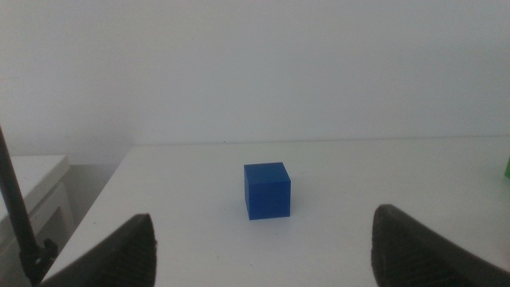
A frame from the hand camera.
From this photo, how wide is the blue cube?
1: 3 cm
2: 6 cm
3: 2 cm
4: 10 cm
2
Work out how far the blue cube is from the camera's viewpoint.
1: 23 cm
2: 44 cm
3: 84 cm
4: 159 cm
2
